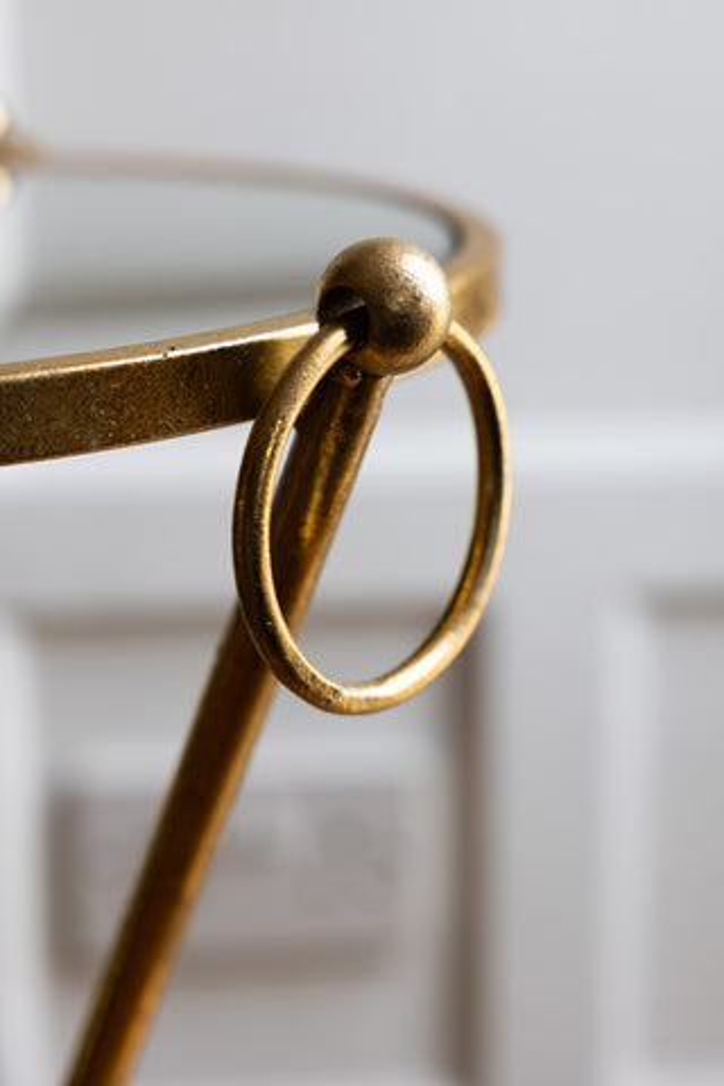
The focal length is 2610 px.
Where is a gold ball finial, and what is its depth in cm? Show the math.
Pixel: (390, 302)
Edges: (349, 247), (428, 356)
Span in the image = √((428 - 349)² + (356 - 247)²) = 135 px
True span ≈ 2.4 cm
Depth = focal length · true span / span in the image = 2610 · 2.4 / 135 = 46.4 cm
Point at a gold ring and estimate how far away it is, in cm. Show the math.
Pixel: (261, 530)
Edges: (329, 711), (451, 326)
Span in the image = √((451 - 329)² + (711 - 326)²) = 404 px
True span ≈ 7.0 cm
Depth = focal length · true span / span in the image = 2610 · 7.0 / 404 = 45.2 cm
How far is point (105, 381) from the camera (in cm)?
45.7
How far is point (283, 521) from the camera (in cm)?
50.3
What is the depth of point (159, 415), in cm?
46.3
